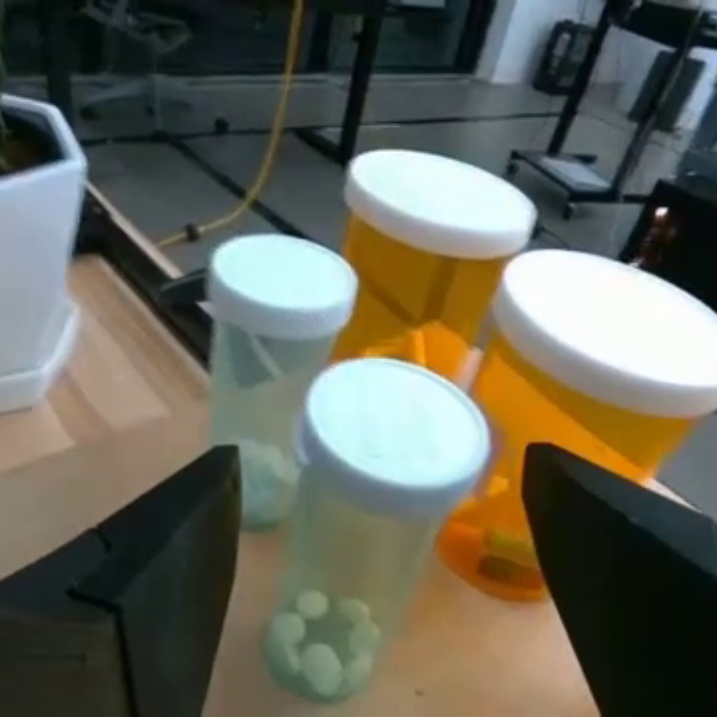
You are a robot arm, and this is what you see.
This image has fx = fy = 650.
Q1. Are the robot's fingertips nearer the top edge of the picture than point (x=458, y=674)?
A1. Yes.

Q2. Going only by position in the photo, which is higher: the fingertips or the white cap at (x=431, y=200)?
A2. The white cap at (x=431, y=200) is higher in the photo.

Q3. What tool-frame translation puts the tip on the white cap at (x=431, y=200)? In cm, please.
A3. The displacement from the fingertips to the white cap at (x=431, y=200) in the end-effector frame is 1.2 centimeters right, 3.8 centimeters up and 5.2 centimeters forward.

